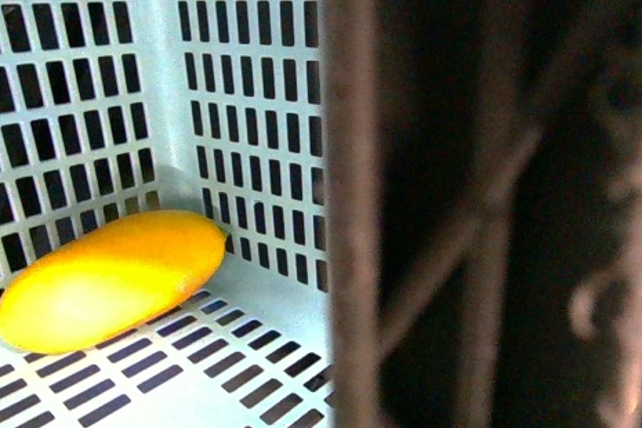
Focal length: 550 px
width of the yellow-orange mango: 5.3 cm.
